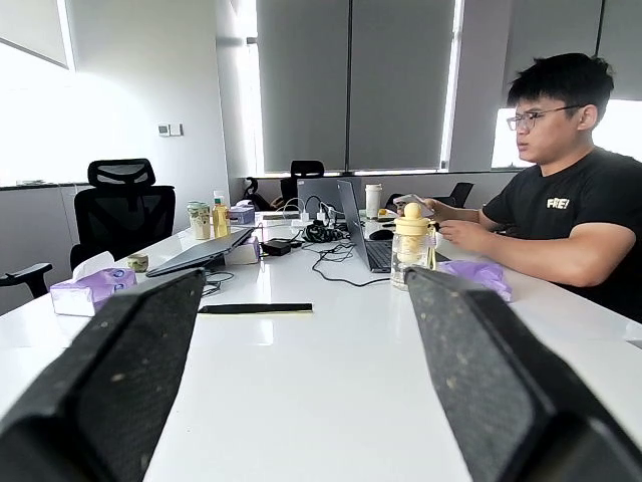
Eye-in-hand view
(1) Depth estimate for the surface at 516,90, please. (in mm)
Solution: 793 mm
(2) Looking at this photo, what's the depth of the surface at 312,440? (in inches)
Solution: 12 in
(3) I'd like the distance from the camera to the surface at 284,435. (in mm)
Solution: 307 mm
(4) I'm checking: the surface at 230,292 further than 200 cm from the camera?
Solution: no
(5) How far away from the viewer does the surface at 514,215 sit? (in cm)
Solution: 97 cm
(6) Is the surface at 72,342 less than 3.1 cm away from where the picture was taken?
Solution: no
